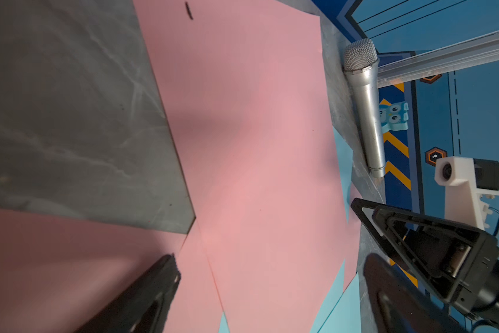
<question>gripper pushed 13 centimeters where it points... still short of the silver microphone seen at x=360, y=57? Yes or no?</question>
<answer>Yes.</answer>
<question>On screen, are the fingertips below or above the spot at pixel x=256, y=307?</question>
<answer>Above.</answer>
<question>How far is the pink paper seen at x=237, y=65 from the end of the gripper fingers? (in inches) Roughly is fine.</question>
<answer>5 inches.</answer>
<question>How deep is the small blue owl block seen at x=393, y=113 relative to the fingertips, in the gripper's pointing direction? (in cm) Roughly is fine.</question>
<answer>29 centimeters.</answer>
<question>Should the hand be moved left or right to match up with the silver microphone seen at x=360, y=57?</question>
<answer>Right.</answer>
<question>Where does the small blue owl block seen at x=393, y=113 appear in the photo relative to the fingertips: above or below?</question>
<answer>Above.</answer>
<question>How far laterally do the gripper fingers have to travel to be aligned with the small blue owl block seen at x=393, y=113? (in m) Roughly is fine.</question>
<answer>0.22 meters right.</answer>
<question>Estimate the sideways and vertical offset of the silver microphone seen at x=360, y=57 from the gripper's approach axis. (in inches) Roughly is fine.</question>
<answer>5 inches right / 3 inches up.</answer>
